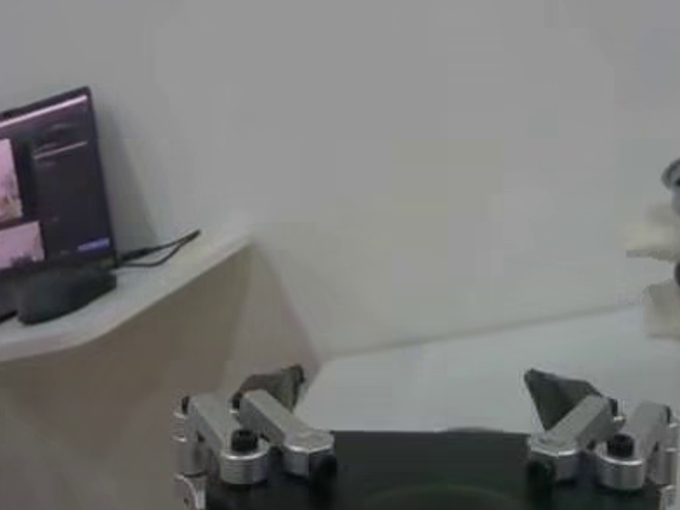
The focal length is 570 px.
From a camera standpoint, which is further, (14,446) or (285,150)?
(14,446)

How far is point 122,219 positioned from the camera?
2.945 ft

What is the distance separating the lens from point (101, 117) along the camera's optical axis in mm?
875

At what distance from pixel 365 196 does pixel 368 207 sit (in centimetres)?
1.5

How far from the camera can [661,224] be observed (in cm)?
34.5

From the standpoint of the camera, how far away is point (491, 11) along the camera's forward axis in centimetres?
67.6

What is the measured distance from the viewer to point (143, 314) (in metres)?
0.91

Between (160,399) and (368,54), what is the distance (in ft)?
2.02

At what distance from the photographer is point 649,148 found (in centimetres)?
65.3

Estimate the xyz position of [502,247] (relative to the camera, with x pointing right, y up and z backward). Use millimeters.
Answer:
(212, 10, -729)

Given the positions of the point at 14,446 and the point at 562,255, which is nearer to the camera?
the point at 562,255

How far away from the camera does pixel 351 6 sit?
0.73 m

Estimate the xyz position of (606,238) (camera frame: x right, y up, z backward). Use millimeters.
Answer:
(334, 21, -688)

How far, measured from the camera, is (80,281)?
0.62 meters

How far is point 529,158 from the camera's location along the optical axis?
697 millimetres

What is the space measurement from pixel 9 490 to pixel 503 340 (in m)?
0.92

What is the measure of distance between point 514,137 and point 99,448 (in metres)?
0.83

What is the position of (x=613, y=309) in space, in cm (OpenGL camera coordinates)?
(34.7, -6.9, -69.8)

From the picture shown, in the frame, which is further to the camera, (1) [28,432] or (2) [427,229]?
(1) [28,432]

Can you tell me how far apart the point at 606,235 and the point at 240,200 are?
0.50 metres

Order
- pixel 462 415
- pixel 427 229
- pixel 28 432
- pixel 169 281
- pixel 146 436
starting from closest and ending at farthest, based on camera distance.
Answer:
1. pixel 462 415
2. pixel 169 281
3. pixel 427 229
4. pixel 146 436
5. pixel 28 432

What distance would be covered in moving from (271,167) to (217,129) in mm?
95

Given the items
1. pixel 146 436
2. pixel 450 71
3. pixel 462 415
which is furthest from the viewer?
pixel 146 436
